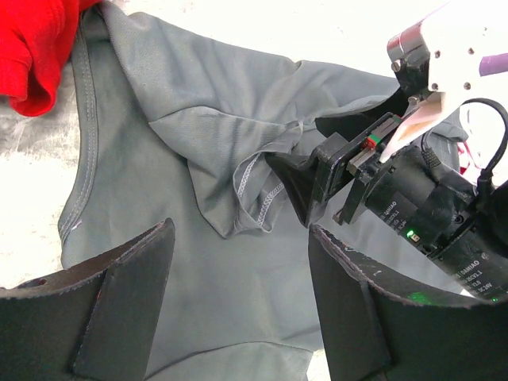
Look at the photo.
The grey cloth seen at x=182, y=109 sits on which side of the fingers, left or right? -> left
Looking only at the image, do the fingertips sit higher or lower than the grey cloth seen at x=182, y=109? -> lower
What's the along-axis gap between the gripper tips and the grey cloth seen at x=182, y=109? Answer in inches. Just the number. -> 5.0
